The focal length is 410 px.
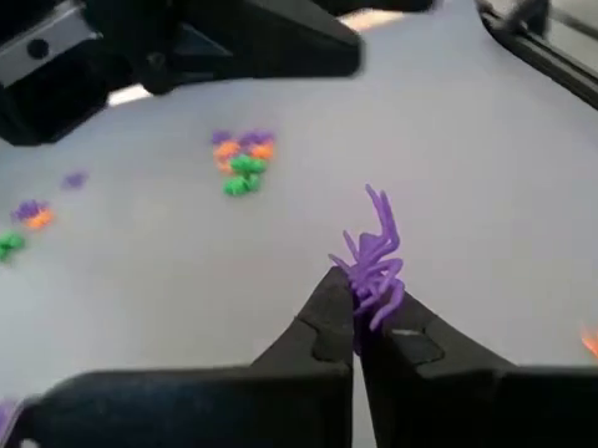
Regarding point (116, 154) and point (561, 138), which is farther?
point (116, 154)

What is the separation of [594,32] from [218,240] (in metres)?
2.407

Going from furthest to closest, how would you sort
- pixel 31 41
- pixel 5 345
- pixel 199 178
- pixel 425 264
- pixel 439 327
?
pixel 199 178
pixel 5 345
pixel 425 264
pixel 31 41
pixel 439 327

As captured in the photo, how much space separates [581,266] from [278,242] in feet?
0.697

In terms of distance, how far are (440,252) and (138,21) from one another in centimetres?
23.1

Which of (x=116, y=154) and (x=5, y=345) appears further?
(x=116, y=154)

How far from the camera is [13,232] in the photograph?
0.459 meters

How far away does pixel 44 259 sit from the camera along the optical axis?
1.340ft

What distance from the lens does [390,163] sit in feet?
1.193

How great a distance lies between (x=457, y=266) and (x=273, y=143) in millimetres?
245

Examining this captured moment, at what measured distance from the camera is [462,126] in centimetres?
37.1

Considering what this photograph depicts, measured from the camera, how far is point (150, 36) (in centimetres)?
13.3

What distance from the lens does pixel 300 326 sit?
0.072m

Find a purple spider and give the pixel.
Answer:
(374, 264)

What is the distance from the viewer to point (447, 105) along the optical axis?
39.8 cm

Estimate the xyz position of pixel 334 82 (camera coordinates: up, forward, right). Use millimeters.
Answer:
(174, 495, 44)

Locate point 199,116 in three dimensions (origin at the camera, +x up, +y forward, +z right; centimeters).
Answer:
(14.2, 53.7, -13.0)

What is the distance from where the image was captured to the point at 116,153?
0.526m
